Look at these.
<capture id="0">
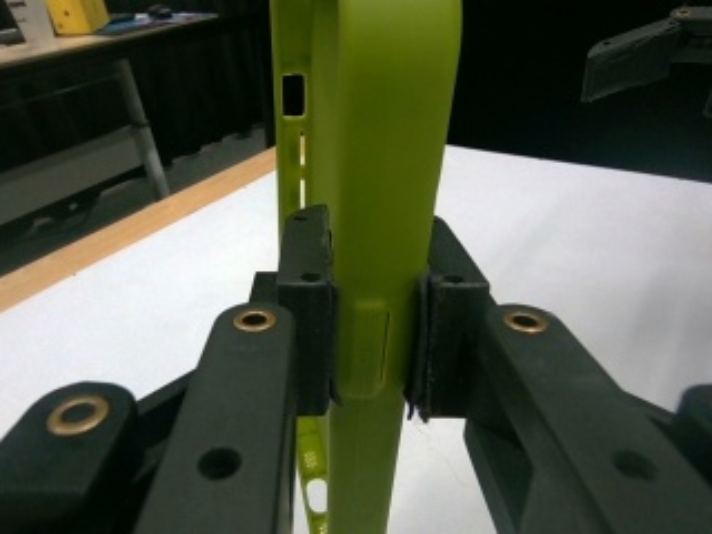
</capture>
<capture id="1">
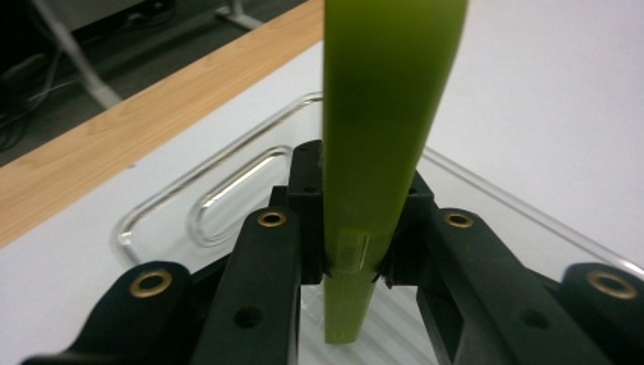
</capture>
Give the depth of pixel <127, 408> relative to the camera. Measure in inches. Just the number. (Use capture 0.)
2.4

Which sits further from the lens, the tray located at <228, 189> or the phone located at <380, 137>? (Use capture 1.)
tray

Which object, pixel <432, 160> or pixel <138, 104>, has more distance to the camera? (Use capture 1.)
pixel <138, 104>

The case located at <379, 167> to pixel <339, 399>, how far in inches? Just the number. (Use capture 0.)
1.8

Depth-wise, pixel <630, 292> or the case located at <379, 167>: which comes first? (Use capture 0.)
case located at <379, 167>

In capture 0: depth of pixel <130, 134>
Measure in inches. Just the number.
67.8

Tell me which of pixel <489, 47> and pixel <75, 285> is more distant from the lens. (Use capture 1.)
pixel <489, 47>

